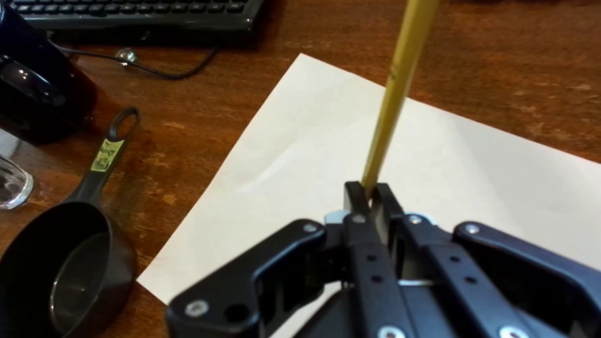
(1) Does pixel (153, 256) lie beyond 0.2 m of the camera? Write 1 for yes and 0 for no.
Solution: 1
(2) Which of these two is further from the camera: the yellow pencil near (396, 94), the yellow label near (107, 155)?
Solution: yellow label
